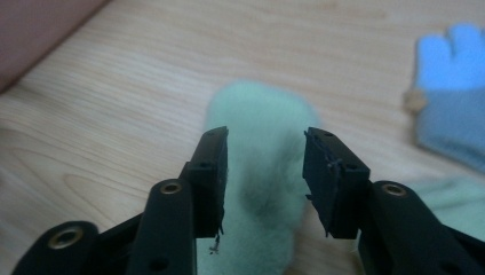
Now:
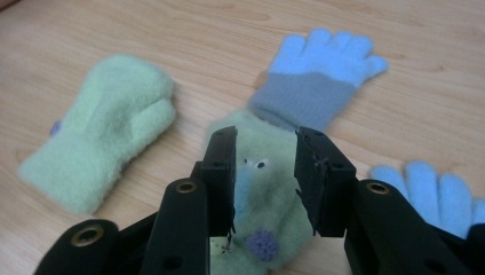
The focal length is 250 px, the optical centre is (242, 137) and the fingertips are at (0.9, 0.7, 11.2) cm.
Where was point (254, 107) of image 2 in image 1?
[437, 142]
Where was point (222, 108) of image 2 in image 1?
[374, 139]
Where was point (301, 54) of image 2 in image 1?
[453, 61]
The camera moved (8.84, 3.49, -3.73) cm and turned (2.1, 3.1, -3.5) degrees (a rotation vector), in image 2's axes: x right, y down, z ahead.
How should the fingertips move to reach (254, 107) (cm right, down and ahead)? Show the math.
Same point in image 1: (437, 142)
Lens distortion: small
Without the rotation = (437, 142) rotated by (-2.1, -3.1, 3.5) degrees = (416, 162)
Parallax in x = 416 - 254 = 162 px
Pixels from centre = 416 - 242 = 174 px
Depth = (focal length * move right - pixels from centre * move ahead) / parallax = (250 * 8.84 - 174 * (-3.73)) / 162 = (2210 - (-649.02)) / 162 = 2859.02 / 162 = 17.6 cm
Right of the camera = (x - centre x) * depth / focal length = (254 - 242) * 17.6 / 250 = 0.8 cm
Down from the camera = (y - centre y) * depth / focal length = (107 - 137) * 17.6 / 250 = -2.1 cm
From the fingertips = (right, down, depth) - fingertips = (0.8, -2.1, 17.6) - (0.9, 0.7, 11.2) = (-0.1, -2.8, 6.4) cm
Between the fingers? no
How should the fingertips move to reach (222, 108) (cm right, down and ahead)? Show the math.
Same point in image 1: (374, 139)
Lens distortion: small
Without the rotation = (374, 139) rotated by (-2.1, -3.1, 3.5) degrees = (357, 155)
Parallax in x = 357 - 222 = 135 px
Pixels from centre = 357 - 242 = 115 px
Depth = (focal length * move right - pixels from centre * move ahead) / parallax = (250 * 8.84 - 115 * (-3.73)) / 135 = (2210 - (-428.95)) / 135 = 2638.95 / 135 = 19.5 cm
Right of the camera = (x - centre x) * depth / focal length = (222 - 242) * 19.5 / 250 = -1.6 cm
Down from the camera = (y - centre y) * depth / focal length = (108 - 137) * 19.5 / 250 = -2.3 cm
From the fingertips = (right, down, depth) - fingertips = (-1.6, -2.3, 19.5) - (0.9, 0.7, 11.2) = (-2.5, -3.0, 8.3) cm
Between the fingers? no
